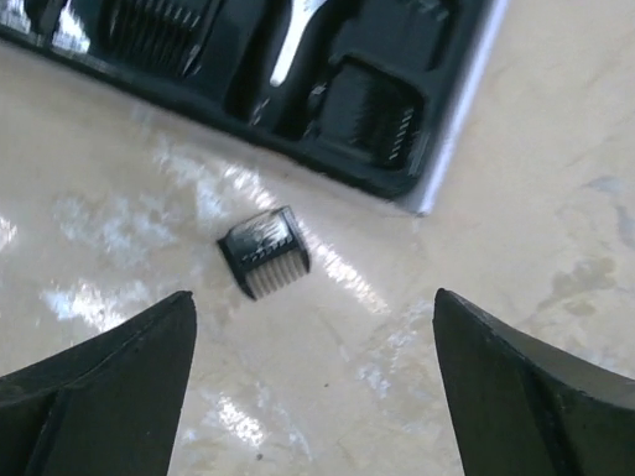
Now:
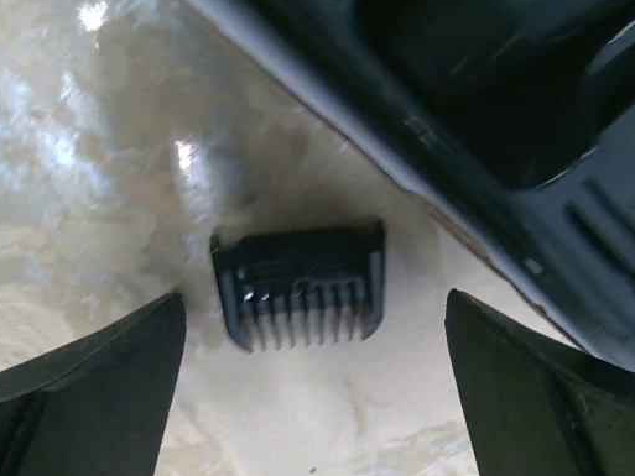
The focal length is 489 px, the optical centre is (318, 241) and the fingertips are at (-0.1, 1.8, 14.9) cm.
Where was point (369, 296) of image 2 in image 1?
[295, 241]
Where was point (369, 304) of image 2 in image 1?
[298, 246]
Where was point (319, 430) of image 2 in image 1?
[316, 349]
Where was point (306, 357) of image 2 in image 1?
[286, 296]
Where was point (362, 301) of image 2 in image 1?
[293, 244]
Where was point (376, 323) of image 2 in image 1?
[307, 257]
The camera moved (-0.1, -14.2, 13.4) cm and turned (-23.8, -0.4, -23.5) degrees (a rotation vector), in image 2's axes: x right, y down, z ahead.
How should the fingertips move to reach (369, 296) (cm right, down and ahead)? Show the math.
Match in image 1: (295, 241)
Lens distortion: small
Corrected for the turn = (295, 241) rotated by (23.8, 0.4, 23.5) degrees = (343, 22)
Shift in y = 22 - 296 = -274 px
Pixels from centre = 22 - 241 = -219 px
Depth = (focal length * move down - pixels from centre * move ahead) / shift = (489 * (-14.2) - (-219) * 13.4) / (-274) = (-6943.8 - (-2934.6)) / (-274) = -4009.2 / (-274) = 14.6 cm
Right of the camera = (x - centre x) * depth / focal length = (369 - 318) * 14.6 / 489 = 1.5 cm
Down from the camera = (y - centre y) * depth / focal length = (296 - 241) * 14.6 / 489 = 1.6 cm
Offset = (right, down, depth) - fingertips = (1.5, 1.6, 14.6) - (-0.1, 1.8, 14.9) = (1.6, -0.2, -0.3) cm
Between the fingers? yes
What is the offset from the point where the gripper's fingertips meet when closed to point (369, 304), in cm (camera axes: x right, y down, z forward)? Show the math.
Match in image 1: (298, 246)
Lens distortion: small
Corrected for the turn = (298, 246) rotated by (23.8, 0.4, 23.5) degrees = (344, 29)
Shift in y = 29 - 304 = -275 px
Pixels from centre = 29 - 241 = -212 px
Depth = (focal length * move down - pixels from centre * move ahead) / shift = (489 * (-14.2) - (-212) * 13.4) / (-275) = (-6943.8 - (-2840.8)) / (-275) = -4103 / (-275) = 14.9 cm
Right of the camera = (x - centre x) * depth / focal length = (369 - 318) * 14.9 / 489 = 1.6 cm
Down from the camera = (y - centre y) * depth / focal length = (304 - 241) * 14.9 / 489 = 1.9 cm
Offset = (right, down, depth) - fingertips = (1.6, 1.9, 14.9) - (-0.1, 1.8, 14.9) = (1.7, 0.1, 0.0) cm
Between the fingers? yes
